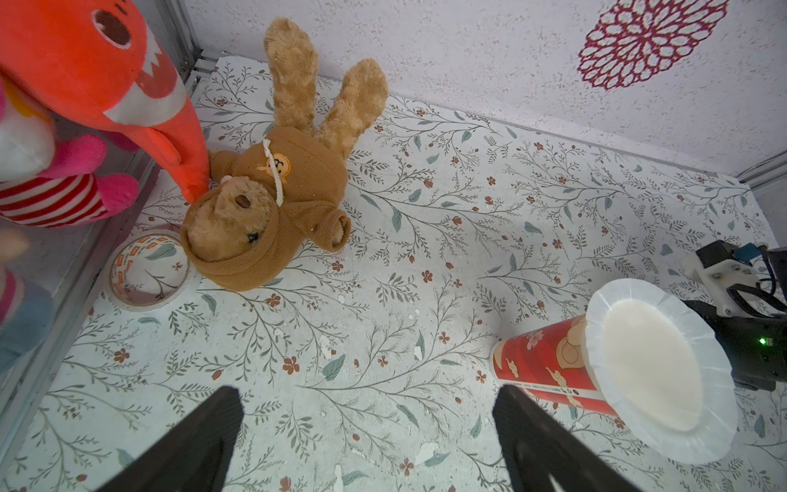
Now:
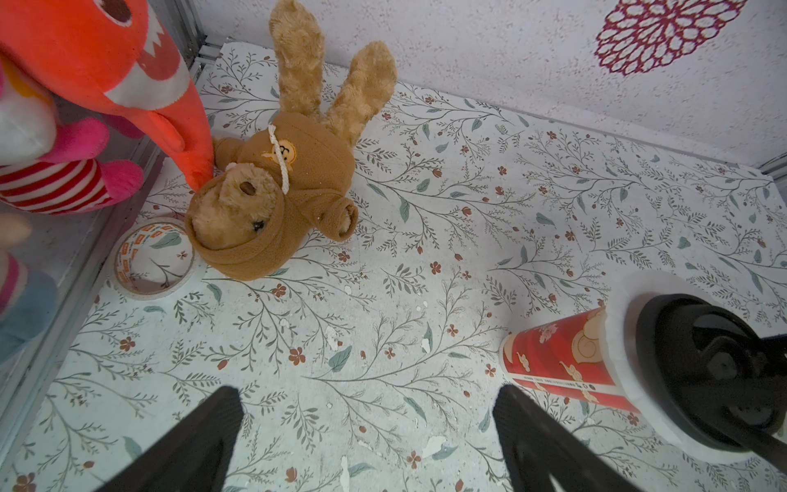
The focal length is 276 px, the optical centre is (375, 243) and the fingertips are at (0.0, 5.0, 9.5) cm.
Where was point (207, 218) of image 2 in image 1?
[202, 230]
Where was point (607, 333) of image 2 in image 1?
[587, 340]
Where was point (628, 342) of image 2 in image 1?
[608, 348]
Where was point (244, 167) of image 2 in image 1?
[239, 181]
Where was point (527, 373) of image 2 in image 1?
[516, 379]
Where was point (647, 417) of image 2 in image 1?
[625, 420]
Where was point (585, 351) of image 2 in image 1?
[569, 357]
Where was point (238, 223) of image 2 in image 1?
[233, 235]
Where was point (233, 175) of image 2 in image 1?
[228, 188]
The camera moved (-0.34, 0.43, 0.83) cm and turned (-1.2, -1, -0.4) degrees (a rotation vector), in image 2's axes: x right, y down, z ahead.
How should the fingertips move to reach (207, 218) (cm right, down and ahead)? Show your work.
In image 1: (202, 230)
Lens distortion: small
Without the rotation = (202, 230) rotated by (1.2, 1, 0.4) degrees = (209, 223)
Disparity in y = 223 - 218 = 5 px, too small to triangulate
Depth ≈ 26.9 cm
Right of the camera = (x - centre x) · depth / focal length = (207 - 375) · 26.9 / 276 = -16.4 cm
Down from the camera = (y - centre y) · depth / focal length = (218 - 243) · 26.9 / 276 = -2.4 cm
Offset = (right, down, depth) - fingertips = (-16.4, -2.4, 26.9) - (0.0, 5.0, 9.5) = (-16.4, -7.4, 17.4) cm
Between the fingers? no
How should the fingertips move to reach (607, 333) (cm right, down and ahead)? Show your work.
In image 1: (587, 340)
Lens distortion: small
Without the rotation = (587, 340) rotated by (1.2, 1, 0.4) degrees = (593, 336)
Disparity in x = 593 - 607 = -14 px
Pixels from centre = 593 - 375 = 218 px
Depth = (focal length · move right - pixels from centre · move ahead) / disparity = (276 · (-0.34) - 218 · 0.83) / (-14) = (-93.84 - 180.94) / (-14) = -274.78 / (-14) = 19.6 cm
Right of the camera ≈ 16.7 cm
Down from the camera ≈ 6.0 cm
Offset = (right, down, depth) - fingertips = (16.7, 6.0, 19.6) - (0.0, 5.0, 9.5) = (16.7, 1.0, 10.1) cm
Between the fingers? no
